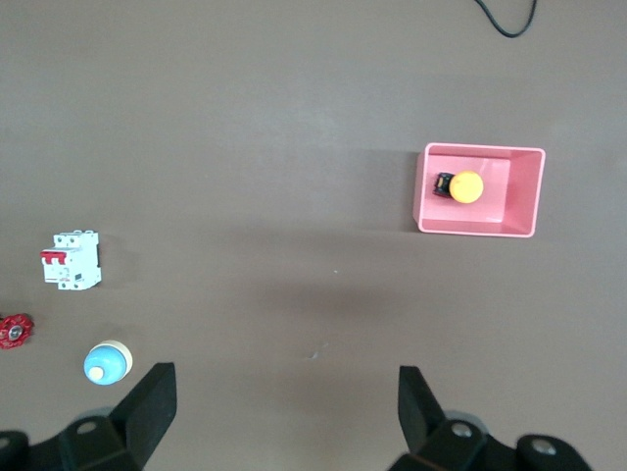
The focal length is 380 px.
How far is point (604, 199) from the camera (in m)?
0.53
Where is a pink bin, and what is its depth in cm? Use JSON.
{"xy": [510, 171], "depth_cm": 51.9}
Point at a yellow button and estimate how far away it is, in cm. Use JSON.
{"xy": [466, 183], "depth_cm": 44.8}
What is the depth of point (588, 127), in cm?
51.3
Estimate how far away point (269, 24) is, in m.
0.50
